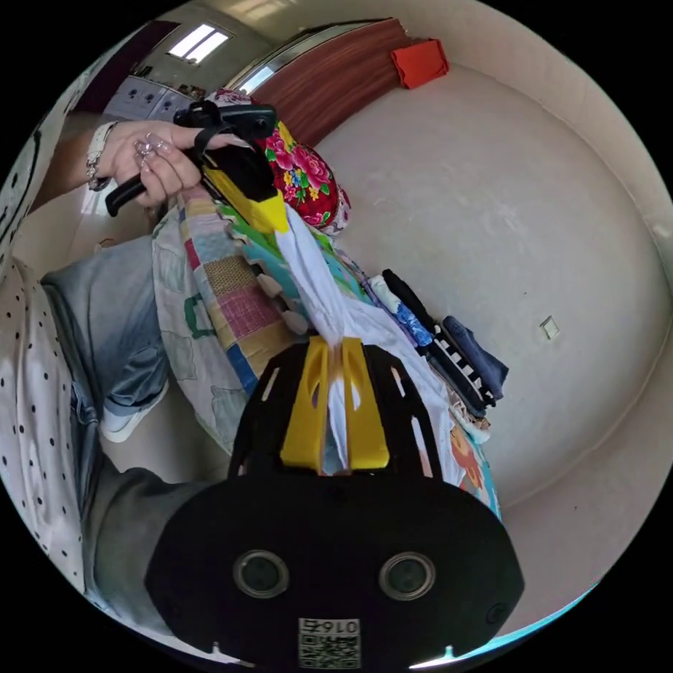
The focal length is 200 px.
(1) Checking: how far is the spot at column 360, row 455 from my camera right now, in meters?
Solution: 0.060 m.
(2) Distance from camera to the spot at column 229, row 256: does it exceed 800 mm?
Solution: No.
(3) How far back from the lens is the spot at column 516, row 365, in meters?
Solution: 1.194 m.
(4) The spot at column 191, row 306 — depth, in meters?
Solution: 0.372 m.
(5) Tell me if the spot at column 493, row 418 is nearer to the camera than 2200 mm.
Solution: Yes.
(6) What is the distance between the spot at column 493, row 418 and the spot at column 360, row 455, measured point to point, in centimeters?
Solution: 187.0 cm.
